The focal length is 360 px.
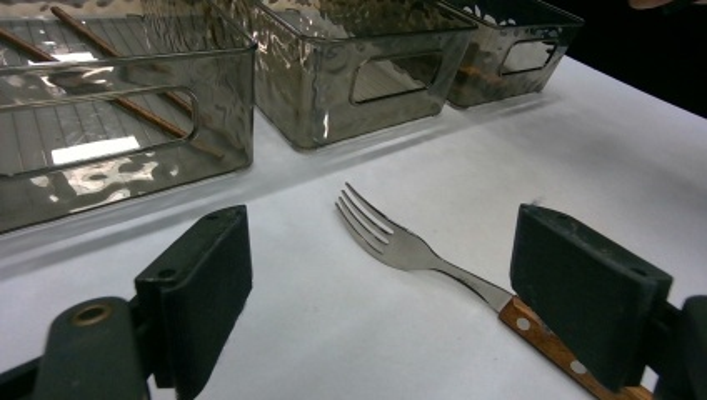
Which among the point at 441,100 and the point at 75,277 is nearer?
the point at 75,277

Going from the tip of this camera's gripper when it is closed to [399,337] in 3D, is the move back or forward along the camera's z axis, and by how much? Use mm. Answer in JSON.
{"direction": "forward", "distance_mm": 48}

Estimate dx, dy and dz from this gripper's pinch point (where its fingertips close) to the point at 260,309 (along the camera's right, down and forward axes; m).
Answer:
(-0.050, 0.041, 0.045)

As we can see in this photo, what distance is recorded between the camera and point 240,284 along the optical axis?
87 mm

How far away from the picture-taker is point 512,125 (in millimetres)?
333

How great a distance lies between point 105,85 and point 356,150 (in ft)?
0.503

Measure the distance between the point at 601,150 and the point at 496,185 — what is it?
5.87 inches

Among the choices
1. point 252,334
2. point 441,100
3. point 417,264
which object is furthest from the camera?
point 441,100

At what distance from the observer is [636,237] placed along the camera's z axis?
24.3 centimetres

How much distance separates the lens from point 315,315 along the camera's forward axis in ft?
0.526

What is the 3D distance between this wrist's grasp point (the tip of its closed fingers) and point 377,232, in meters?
0.084

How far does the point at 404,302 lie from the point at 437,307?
0.017 metres

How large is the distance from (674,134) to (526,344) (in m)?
0.374

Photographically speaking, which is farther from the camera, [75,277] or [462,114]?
[462,114]

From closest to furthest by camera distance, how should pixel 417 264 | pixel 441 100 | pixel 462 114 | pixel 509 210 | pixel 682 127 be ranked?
pixel 417 264, pixel 509 210, pixel 441 100, pixel 462 114, pixel 682 127

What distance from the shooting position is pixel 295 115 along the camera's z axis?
0.746 ft

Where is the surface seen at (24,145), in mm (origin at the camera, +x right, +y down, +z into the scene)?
(-181, -30, 198)

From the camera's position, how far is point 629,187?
0.954 ft

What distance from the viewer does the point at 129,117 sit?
231mm

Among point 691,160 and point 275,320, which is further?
point 691,160

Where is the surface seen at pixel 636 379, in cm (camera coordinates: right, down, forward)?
(5.5, 3.5, 6.9)

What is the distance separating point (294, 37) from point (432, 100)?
137mm

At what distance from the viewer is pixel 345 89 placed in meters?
0.226

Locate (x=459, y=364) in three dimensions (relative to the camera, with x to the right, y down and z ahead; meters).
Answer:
(0.047, 0.072, 0.156)

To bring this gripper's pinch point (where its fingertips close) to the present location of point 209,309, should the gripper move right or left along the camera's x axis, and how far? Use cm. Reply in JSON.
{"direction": "left", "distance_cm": 3.8}

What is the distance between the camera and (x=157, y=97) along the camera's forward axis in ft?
0.834

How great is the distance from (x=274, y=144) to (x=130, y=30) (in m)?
0.207
